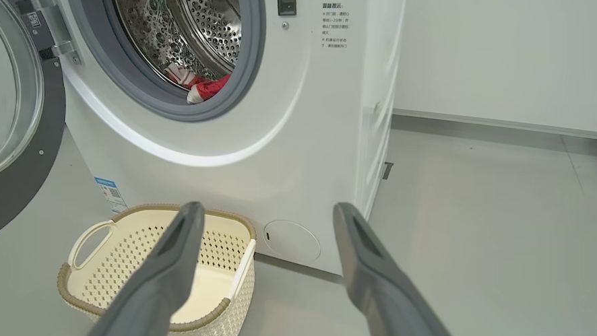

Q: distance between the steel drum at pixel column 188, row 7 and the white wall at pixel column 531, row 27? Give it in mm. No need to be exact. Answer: ~785 millimeters
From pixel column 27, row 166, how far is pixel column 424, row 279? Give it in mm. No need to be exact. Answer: ~721 millimeters
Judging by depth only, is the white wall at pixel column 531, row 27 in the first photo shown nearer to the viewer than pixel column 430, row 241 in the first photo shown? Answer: no
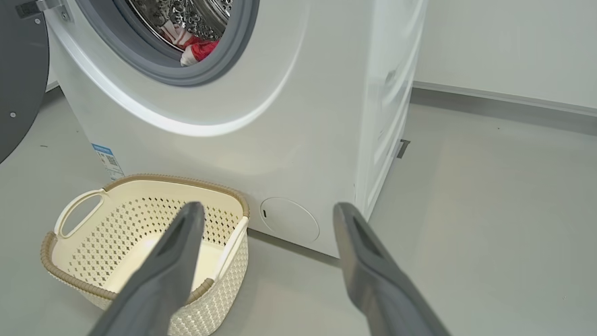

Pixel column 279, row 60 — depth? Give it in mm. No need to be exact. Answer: ~425 millimeters
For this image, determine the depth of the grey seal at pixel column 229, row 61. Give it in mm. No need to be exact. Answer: ~452 millimeters
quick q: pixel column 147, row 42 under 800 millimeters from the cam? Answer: yes
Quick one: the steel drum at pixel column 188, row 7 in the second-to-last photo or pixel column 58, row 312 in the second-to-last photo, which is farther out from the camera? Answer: the steel drum at pixel column 188, row 7 in the second-to-last photo
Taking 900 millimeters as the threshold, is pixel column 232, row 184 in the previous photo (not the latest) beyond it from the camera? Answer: no
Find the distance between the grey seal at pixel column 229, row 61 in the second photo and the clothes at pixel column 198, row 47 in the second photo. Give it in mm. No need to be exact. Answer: ~108 millimeters
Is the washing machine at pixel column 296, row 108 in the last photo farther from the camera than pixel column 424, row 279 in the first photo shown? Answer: no
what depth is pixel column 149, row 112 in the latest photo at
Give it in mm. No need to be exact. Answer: ~567 millimeters
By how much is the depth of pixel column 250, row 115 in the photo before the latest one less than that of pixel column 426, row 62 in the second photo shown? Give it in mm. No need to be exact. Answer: 443 millimeters
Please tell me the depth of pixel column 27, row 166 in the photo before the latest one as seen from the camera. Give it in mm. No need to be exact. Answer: ~480 millimeters
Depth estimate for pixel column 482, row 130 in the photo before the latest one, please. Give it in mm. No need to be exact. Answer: ~1127 millimeters
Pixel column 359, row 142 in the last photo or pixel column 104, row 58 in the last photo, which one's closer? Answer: pixel column 359, row 142 in the last photo
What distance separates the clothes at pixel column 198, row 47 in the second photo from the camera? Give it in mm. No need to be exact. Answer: ~525 millimeters
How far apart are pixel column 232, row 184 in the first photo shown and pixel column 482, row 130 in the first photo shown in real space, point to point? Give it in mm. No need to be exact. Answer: ~892 millimeters
